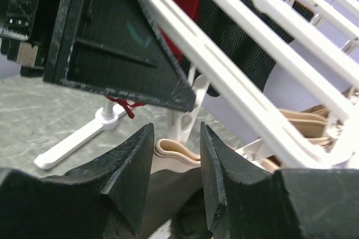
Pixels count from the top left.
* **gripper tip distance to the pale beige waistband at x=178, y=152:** 2.1 cm
